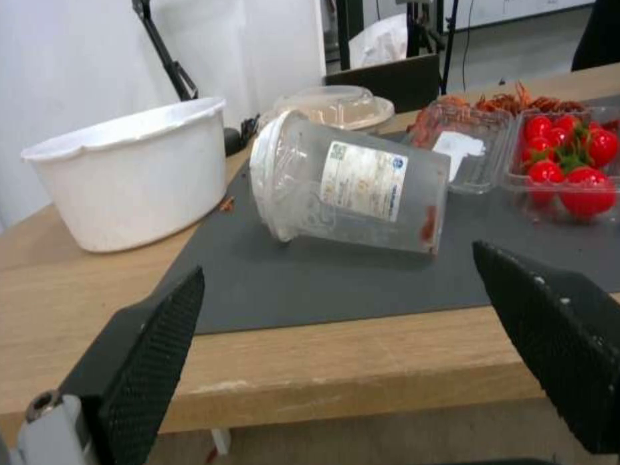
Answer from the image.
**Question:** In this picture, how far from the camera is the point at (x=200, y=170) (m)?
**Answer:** about 0.375 meters

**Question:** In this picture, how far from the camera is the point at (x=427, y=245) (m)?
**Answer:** about 0.238 meters

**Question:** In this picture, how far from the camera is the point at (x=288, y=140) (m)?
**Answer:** about 0.266 meters

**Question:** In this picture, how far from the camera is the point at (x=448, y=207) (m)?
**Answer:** about 0.309 meters

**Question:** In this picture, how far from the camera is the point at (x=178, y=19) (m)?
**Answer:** about 0.734 meters

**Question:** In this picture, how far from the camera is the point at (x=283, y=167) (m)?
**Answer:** about 0.262 meters

